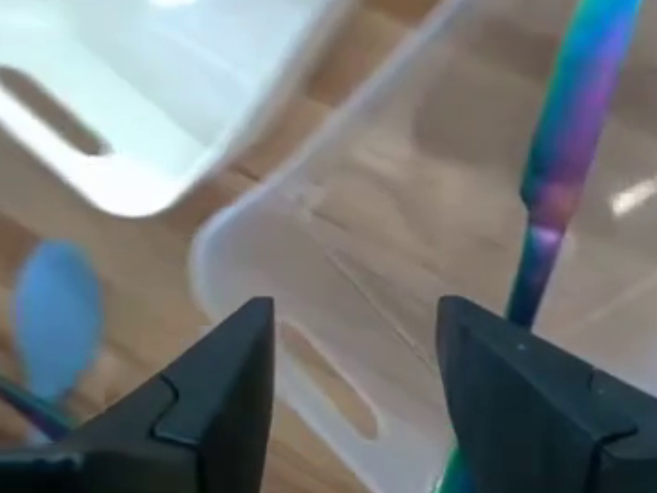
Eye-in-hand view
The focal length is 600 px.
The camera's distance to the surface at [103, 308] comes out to 0.32 m.
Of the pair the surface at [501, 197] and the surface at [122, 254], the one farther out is the surface at [122, 254].
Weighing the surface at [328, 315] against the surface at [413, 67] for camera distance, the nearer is the surface at [413, 67].
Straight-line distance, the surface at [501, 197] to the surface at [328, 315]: 0.10 m.
